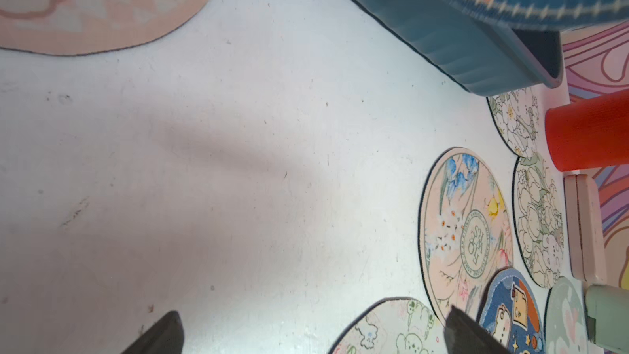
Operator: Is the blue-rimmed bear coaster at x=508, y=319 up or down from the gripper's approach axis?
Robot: To aim directly at the blue-rimmed bear coaster at x=508, y=319, the end effector must shift, in its own frame, down.
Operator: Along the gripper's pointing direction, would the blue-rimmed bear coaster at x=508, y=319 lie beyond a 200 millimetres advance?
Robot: no
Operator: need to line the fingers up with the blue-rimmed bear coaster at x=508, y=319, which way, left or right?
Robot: Aligning the TCP with the blue-rimmed bear coaster at x=508, y=319 requires a shift to the right.
